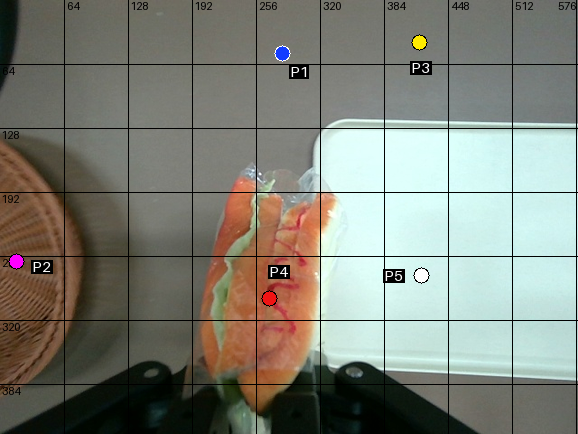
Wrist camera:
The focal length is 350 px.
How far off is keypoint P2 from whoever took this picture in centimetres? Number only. 38.5
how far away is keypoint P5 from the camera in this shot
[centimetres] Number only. 37.5
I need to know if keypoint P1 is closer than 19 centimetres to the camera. No
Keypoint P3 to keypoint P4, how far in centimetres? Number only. 34.7
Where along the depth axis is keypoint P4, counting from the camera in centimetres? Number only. 11.0
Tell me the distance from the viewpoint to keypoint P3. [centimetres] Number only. 35.4
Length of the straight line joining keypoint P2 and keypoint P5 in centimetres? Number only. 44.3
